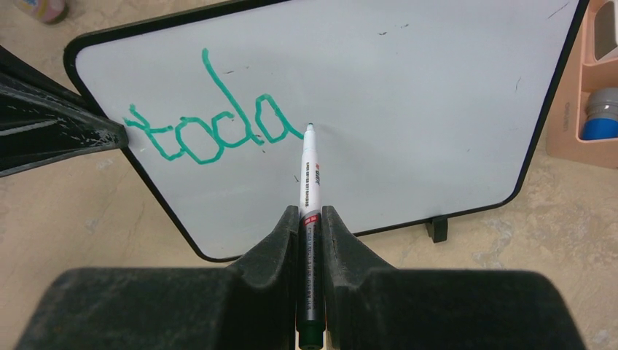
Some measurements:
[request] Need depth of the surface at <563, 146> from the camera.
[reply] 307 mm.
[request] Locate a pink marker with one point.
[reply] The camera can't see the pink marker from here.
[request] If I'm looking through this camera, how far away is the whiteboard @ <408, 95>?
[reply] 208 mm.
